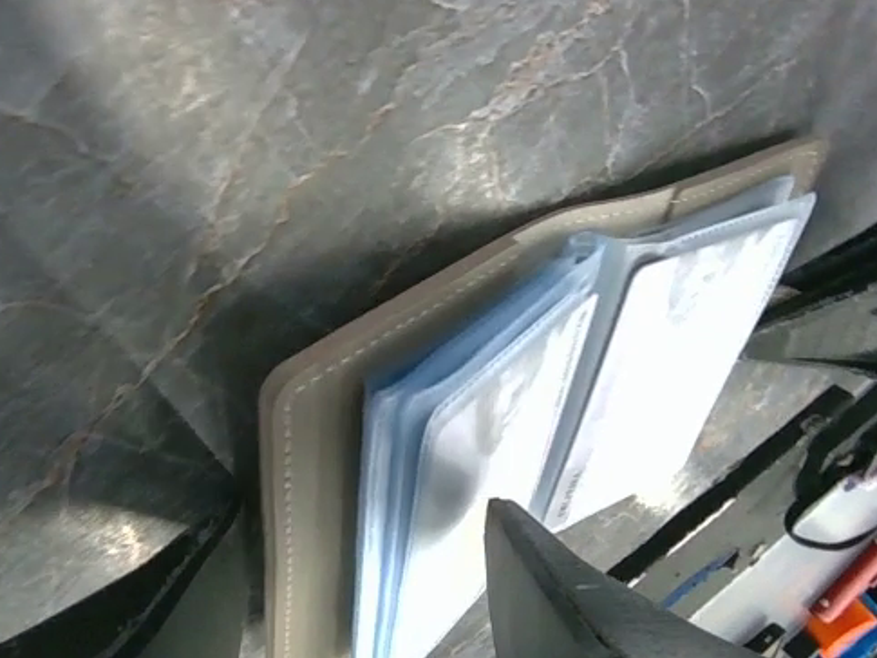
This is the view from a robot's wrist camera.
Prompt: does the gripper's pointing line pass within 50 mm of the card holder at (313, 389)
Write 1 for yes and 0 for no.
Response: 1

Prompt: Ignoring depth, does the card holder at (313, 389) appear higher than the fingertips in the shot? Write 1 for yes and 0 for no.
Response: 1

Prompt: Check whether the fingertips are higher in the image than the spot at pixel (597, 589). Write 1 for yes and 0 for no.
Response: 1

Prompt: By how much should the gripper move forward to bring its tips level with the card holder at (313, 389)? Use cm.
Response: 0.6

